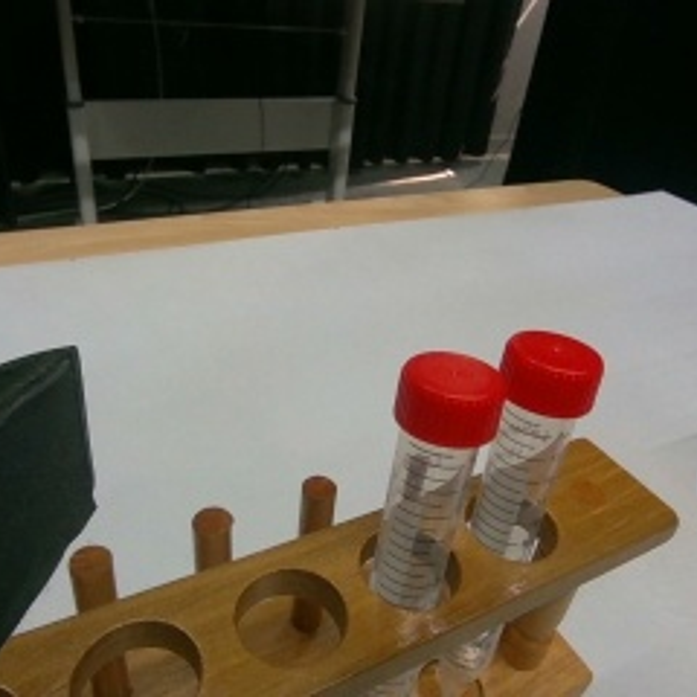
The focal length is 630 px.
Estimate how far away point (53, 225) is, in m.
1.83
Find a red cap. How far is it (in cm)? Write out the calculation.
Position in the image: (451, 387)
Edge pixels: (398, 389), (500, 410)
Size in pixels = √((500 − 398)² + (410 − 389)²) = 104 px
Actual size ≈ 2.0 cm
Distance from the camera = focal length × actual size ÷ size in pixels = 630 × 2.0 ÷ 104 = 12.1 cm
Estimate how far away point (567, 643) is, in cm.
20.7
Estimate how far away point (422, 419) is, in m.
0.12
